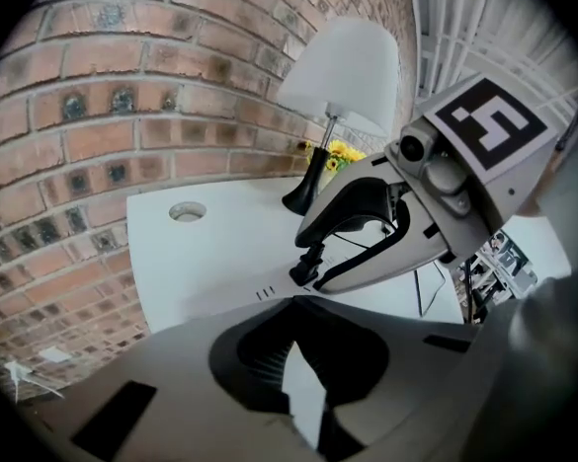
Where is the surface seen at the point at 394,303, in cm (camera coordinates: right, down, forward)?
(15.1, 10.7, 17.8)

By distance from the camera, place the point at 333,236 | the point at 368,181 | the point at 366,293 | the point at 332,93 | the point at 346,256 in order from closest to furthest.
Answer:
the point at 368,181 → the point at 332,93 → the point at 366,293 → the point at 346,256 → the point at 333,236

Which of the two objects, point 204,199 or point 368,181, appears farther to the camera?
point 204,199

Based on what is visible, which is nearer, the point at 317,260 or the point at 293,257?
the point at 317,260

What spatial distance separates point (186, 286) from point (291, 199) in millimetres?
246

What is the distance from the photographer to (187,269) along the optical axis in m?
0.139

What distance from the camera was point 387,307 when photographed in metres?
0.170

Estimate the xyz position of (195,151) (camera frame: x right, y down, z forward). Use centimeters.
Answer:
(-17.9, -14.9, 23.3)

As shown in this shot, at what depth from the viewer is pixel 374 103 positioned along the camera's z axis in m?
0.135

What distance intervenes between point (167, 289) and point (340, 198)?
181 millimetres

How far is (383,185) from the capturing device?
0.104 metres

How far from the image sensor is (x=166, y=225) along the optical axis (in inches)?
6.70

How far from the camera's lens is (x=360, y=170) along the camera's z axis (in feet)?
0.388

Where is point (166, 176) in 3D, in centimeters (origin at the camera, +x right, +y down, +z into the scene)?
(-22.6, -9.8, 21.8)

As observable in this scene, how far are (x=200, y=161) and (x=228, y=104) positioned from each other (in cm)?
12.6

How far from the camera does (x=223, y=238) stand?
0.191 m

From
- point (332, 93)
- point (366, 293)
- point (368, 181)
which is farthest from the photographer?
point (366, 293)

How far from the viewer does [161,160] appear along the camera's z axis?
0.195 m

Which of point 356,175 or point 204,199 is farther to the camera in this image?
point 204,199

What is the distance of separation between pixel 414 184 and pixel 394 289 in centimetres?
18.9

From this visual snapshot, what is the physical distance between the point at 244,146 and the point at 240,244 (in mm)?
245

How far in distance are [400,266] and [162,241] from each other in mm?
235

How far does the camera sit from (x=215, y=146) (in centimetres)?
25.8
